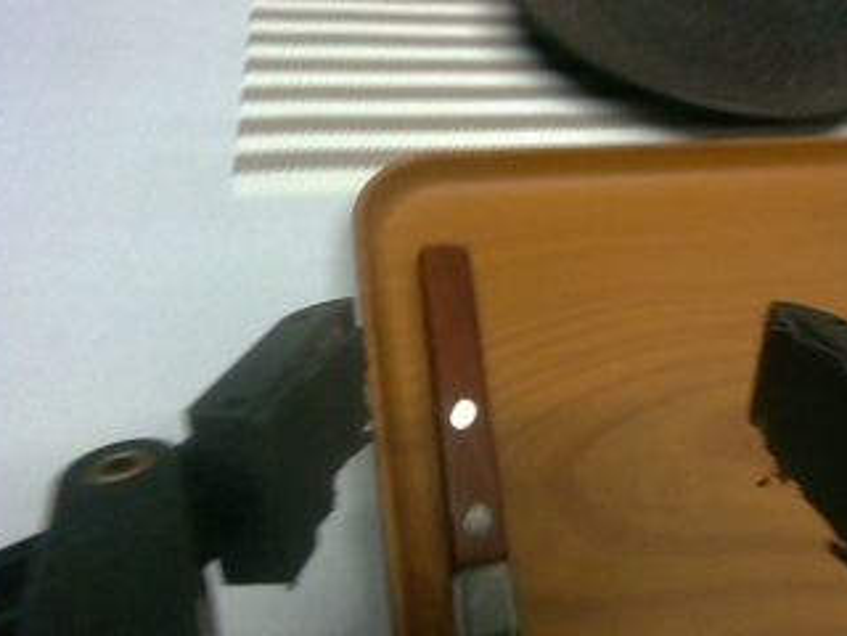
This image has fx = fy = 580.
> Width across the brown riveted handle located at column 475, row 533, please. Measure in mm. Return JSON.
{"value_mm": 14}
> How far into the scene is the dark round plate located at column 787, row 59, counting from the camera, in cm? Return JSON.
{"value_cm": 29.5}
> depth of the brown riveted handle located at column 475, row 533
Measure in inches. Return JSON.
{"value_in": 5.1}
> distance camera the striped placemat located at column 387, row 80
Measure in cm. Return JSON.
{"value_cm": 25.5}
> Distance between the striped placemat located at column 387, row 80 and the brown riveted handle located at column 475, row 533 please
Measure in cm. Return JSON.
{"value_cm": 20.5}
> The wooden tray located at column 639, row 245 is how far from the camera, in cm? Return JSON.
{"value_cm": 20.5}
